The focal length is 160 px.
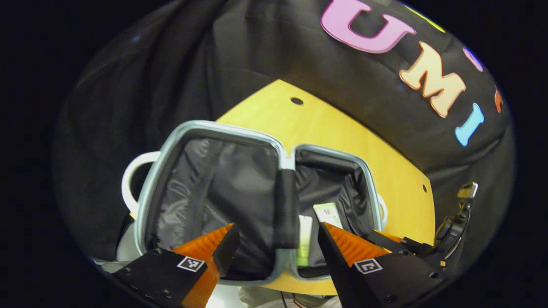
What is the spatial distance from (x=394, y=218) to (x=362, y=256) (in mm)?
503

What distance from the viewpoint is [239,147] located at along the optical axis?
313 millimetres

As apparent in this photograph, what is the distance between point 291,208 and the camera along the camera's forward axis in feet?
0.761

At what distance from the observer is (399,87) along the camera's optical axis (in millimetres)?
418

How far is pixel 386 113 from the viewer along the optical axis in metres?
0.545

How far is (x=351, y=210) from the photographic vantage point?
0.334 m

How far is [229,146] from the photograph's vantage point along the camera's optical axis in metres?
0.308

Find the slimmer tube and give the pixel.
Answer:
(304, 239)

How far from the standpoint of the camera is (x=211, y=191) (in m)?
0.244

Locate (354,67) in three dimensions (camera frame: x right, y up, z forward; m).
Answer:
(0.306, 0.391, 0.464)

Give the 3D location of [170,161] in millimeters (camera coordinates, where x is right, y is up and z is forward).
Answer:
(-183, -12, 234)

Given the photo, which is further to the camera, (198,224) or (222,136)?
(222,136)

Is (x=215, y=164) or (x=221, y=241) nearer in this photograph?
(x=221, y=241)

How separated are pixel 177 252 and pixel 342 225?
1.121ft

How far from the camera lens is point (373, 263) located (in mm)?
52

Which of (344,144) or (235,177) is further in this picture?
(344,144)

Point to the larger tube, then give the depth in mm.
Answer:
(330, 214), 312 mm

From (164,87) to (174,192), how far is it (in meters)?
0.545

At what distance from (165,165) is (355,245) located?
0.284 metres
